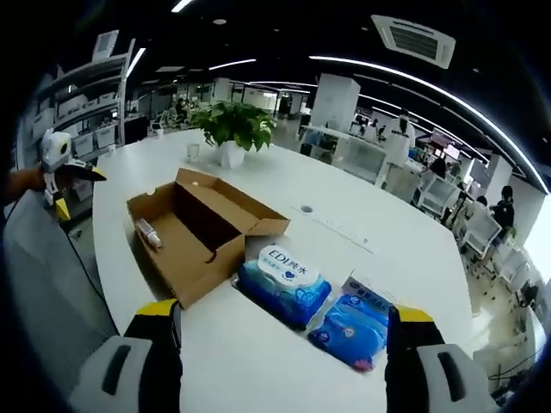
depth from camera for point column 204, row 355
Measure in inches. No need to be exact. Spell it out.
eight inches
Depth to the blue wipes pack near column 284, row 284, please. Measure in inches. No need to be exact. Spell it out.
ten inches
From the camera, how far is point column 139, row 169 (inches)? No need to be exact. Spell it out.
twenty-six inches
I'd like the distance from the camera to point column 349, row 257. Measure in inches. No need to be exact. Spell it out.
seventeen inches
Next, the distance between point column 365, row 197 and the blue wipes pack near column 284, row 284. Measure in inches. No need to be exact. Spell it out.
twenty-six inches
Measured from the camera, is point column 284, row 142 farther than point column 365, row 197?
yes
